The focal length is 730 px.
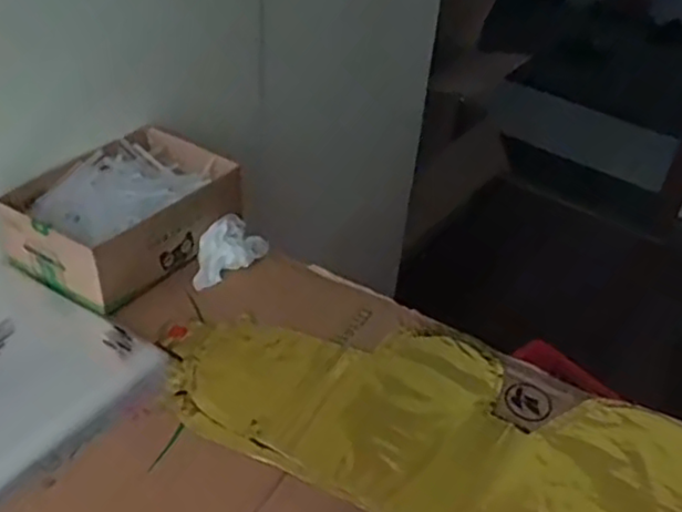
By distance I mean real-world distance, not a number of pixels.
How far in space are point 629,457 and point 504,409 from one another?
0.329 ft

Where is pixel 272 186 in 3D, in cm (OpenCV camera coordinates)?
(-12.1, -12.3, 130.5)

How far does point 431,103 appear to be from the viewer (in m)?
1.199

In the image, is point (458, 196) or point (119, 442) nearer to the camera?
point (119, 442)

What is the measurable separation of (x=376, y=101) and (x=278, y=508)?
2.524 feet

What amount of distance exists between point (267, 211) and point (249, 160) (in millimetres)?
99

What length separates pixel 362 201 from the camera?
4.221 feet

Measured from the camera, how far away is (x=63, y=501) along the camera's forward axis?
490 mm

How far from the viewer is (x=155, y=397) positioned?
565 millimetres

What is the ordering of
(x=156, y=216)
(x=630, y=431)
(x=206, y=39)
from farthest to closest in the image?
(x=206, y=39)
(x=156, y=216)
(x=630, y=431)

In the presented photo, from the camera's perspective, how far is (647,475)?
550 mm

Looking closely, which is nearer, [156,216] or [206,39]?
[156,216]

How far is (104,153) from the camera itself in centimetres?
71.3

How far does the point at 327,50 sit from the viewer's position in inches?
41.54

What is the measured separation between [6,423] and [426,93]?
0.785 m

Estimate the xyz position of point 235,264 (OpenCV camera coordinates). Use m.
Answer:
(-0.098, 0.008, 0.682)

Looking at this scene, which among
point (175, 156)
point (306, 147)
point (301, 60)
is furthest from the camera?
point (306, 147)

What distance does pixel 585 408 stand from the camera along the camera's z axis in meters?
0.591

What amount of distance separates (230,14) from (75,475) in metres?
0.561

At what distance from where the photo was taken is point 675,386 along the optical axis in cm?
120.8

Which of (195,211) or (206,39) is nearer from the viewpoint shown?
(195,211)

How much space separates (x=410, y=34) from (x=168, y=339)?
582mm

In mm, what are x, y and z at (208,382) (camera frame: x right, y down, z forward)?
(-104, 100, 577)
